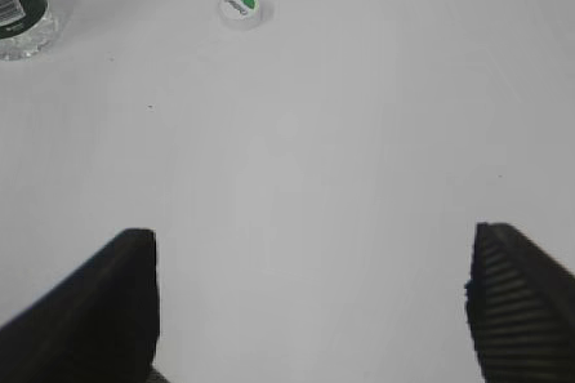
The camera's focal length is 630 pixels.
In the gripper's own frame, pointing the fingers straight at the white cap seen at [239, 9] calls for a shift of 0.05 m left and 0.04 m down.
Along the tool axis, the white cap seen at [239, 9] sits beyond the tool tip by 0.40 m.
